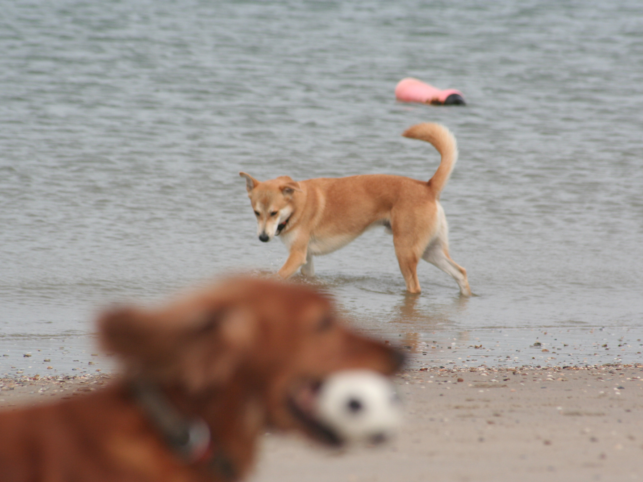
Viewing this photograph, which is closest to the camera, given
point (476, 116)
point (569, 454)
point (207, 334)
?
point (207, 334)

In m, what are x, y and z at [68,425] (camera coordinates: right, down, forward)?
(-0.48, 0.35, 3.00)

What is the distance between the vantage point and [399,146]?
2580 centimetres

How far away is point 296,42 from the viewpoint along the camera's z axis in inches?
1610

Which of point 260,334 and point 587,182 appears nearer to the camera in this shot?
point 260,334

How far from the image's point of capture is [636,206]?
805 inches

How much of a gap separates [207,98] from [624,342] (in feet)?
68.0

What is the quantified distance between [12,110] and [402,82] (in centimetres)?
931

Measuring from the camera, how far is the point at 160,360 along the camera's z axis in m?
2.79

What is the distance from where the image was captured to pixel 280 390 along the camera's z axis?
2.93m

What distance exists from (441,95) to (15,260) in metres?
18.4

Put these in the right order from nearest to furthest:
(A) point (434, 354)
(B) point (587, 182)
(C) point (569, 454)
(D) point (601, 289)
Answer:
(C) point (569, 454)
(A) point (434, 354)
(D) point (601, 289)
(B) point (587, 182)

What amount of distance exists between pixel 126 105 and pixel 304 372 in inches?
1053

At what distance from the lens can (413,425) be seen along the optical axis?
675cm

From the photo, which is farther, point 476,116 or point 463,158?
point 476,116

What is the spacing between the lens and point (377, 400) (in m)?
2.92

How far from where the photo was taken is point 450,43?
43.3 meters

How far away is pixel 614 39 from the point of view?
44404 millimetres

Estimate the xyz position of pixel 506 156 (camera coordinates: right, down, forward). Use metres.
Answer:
(2.93, -1.34, 24.97)

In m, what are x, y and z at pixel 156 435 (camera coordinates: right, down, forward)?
(-0.31, 0.37, 2.97)

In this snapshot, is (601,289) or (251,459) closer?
(251,459)

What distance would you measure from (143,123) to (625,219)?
411 inches

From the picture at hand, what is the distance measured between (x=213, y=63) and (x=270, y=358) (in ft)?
110
